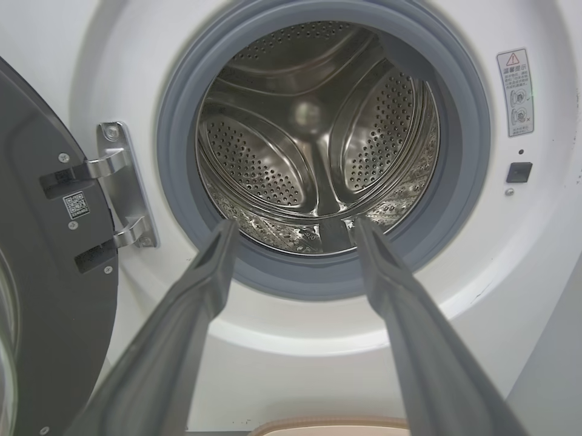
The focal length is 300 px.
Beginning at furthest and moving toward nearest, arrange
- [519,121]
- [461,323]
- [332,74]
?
1. [332,74]
2. [461,323]
3. [519,121]

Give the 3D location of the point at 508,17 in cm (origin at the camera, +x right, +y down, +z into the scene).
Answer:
(18.5, -17.1, 23.6)

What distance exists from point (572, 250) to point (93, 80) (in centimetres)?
53.6

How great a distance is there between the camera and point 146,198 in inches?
12.93

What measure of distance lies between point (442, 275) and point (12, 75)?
460 millimetres

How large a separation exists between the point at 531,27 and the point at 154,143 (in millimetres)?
361

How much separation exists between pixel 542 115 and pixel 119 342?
564 mm

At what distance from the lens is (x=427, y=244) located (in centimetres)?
35.3

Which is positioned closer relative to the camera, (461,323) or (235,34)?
(235,34)

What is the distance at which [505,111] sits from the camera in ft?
0.906

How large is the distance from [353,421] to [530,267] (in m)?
0.309

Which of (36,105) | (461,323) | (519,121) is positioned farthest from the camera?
(461,323)

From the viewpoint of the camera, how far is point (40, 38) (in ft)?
0.789

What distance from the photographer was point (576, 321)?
0.685 metres

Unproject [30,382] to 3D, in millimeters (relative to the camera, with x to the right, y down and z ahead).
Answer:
(-220, 139, 253)

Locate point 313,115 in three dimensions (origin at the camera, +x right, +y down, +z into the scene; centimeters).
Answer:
(4.8, -22.4, 64.9)

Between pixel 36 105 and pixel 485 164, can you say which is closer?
pixel 36 105

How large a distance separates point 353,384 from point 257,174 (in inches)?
19.09

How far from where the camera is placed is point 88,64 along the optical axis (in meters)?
0.257

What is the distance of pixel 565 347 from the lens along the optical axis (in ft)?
2.064

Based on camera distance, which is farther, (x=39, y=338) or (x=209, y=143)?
(x=209, y=143)

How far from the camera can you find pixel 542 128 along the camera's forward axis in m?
0.281

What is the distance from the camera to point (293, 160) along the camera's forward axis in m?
0.699
